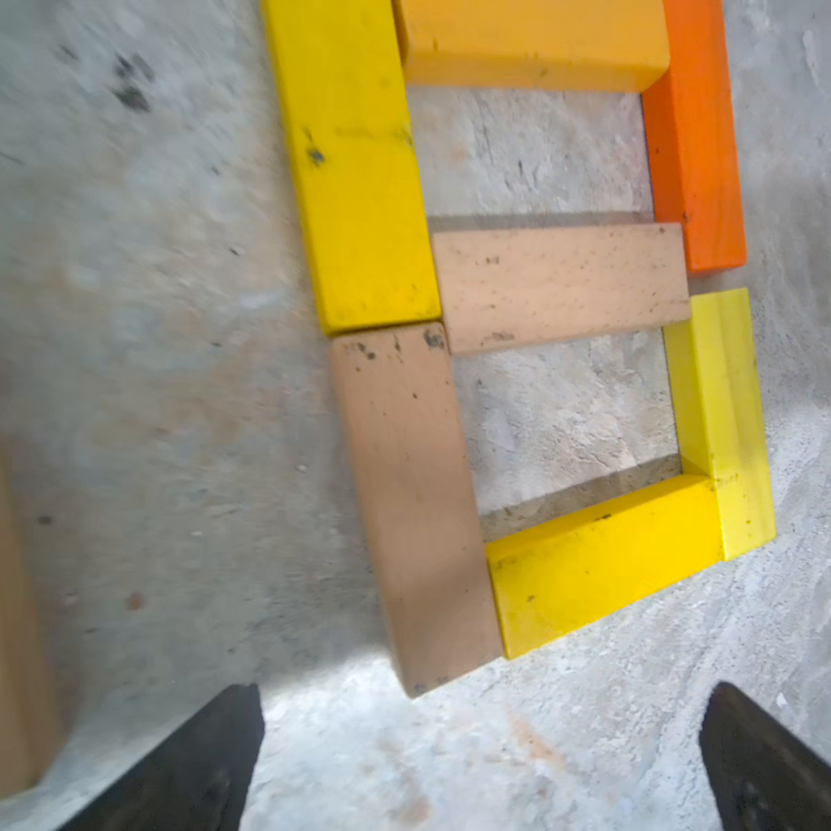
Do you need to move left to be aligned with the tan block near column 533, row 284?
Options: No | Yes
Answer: No
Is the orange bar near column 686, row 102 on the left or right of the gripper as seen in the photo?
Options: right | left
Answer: right
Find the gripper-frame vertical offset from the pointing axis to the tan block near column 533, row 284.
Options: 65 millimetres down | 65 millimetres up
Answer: 65 millimetres up
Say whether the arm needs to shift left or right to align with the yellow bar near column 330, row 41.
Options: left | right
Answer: left
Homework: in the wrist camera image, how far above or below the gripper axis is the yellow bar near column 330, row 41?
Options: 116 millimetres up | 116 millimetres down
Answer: 116 millimetres up
